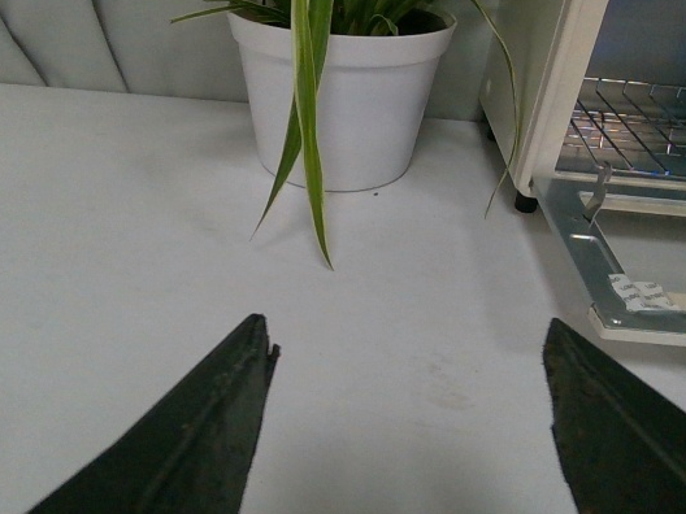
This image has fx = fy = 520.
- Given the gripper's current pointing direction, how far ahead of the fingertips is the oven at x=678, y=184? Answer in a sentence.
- The oven at x=678, y=184 lies ahead of the gripper tips, along the gripper axis, by 256 millimeters.
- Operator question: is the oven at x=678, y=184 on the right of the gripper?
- Yes
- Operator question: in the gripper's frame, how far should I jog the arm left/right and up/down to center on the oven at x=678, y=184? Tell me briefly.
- Move the gripper 224 millimeters right and 80 millimeters down.
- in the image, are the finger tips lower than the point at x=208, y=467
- No.
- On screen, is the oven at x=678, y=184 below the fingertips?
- No.
